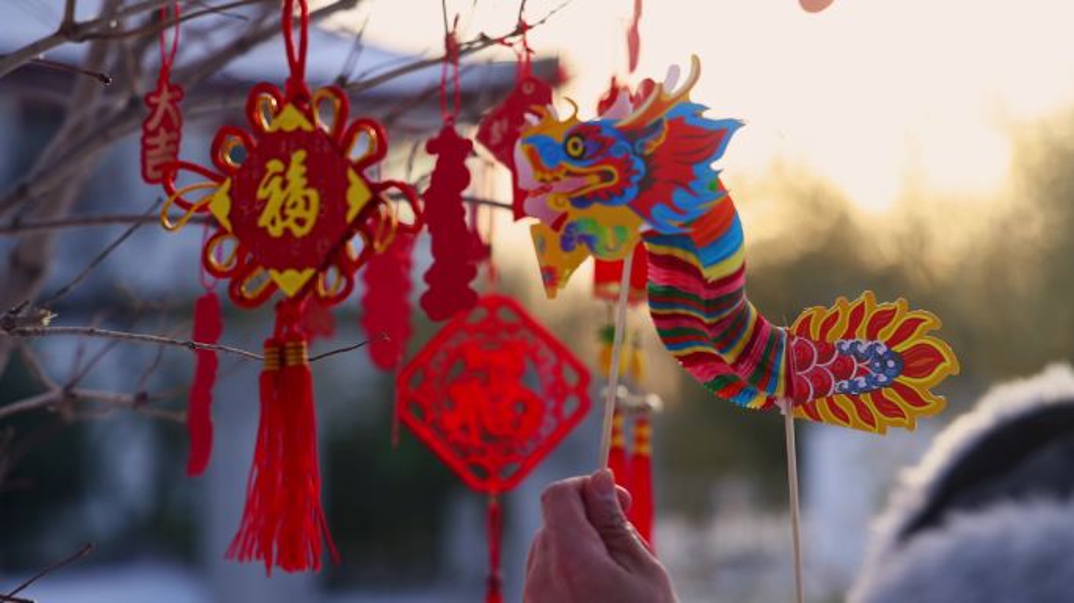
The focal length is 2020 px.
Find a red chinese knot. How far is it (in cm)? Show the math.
Pixel: (493, 394)
Opposite edges: (431, 448), (555, 338)
Size in the image = √((555 - 431)² + (448 - 338)²) = 166 px
Actual size ≈ 12.3 cm
Depth = focal length × actual size / size in the image = 2020 × 12.3 / 166 = 149.7 cm
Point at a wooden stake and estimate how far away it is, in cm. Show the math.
Pixel: (616, 358)
Opposite edges: (602, 467), (631, 250)
Size in the image = √((631 - 602)² + (467 - 250)²) = 219 px
Actual size ≈ 11.9 cm
Depth = focal length × actual size / size in the image = 2020 × 11.9 / 219 = 109.8 cm
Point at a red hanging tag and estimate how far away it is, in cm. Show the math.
Pixel: (449, 209)
Opposite edges: (449, 316), (452, 30)
Size in the image = √((452 - 449)² + (316 - 30)²) = 286 px
Actual size ≈ 17.0 cm
Depth = focal length × actual size / size in the image = 2020 × 17.0 / 286 = 120.1 cm
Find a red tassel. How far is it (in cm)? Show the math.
Pixel: (284, 462)
Opposite edges: (281, 566), (291, 302)
Size in the image = √((291 - 281)² + (566 - 302)²) = 264 px
Actual size ≈ 15.0 cm
Depth = focal length × actual size / size in the image = 2020 × 15.0 / 264 = 114.8 cm
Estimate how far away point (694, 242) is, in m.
1.13
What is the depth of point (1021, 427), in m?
1.69
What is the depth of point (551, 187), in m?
1.14
